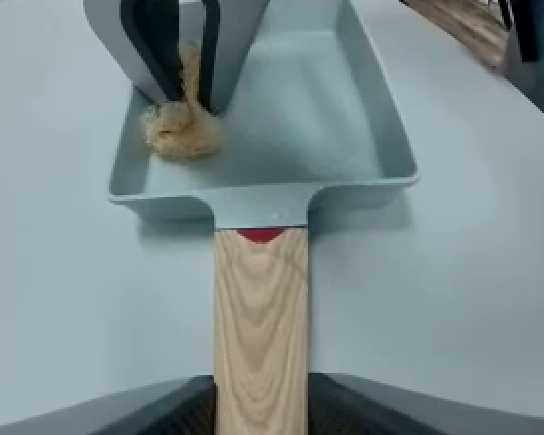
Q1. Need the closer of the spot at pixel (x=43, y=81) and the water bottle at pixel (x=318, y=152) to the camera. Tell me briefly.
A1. I don't see a water bottle.

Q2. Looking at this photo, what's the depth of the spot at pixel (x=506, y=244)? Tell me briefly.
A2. Relative to the camera, the spot at pixel (x=506, y=244) sits at a depth of 166 mm.

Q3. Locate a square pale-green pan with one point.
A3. (x=325, y=117)

